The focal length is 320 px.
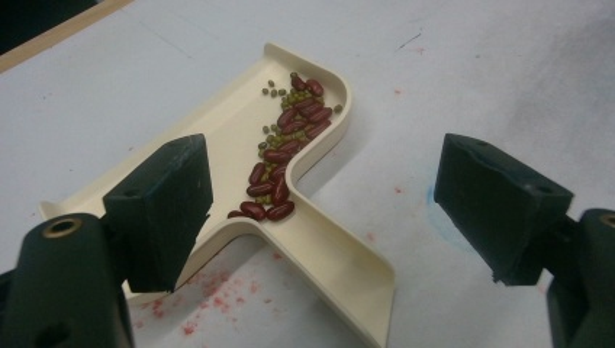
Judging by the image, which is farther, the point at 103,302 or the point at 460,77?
the point at 460,77

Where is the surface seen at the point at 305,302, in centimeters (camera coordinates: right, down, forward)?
(-0.1, 5.7, 13.9)

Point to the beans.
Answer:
(286, 155)

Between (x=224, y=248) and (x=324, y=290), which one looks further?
(x=224, y=248)

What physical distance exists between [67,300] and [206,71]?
22.5 cm

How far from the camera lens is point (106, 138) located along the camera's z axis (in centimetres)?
22.3

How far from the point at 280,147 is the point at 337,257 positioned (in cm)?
7.2

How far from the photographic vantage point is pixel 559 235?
0.071m

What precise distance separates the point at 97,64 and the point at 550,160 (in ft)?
1.139

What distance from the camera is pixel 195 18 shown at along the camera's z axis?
29.8cm

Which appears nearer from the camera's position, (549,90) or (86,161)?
(549,90)

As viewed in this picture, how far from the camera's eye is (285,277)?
14.7 cm

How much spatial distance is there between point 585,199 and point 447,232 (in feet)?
0.211

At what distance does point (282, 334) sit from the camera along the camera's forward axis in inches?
5.25

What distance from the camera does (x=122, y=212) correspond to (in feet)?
0.230

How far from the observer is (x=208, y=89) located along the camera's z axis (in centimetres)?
23.5

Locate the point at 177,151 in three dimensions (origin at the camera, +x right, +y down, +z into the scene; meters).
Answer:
(-0.038, -0.007, 0.092)

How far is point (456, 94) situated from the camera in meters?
0.190
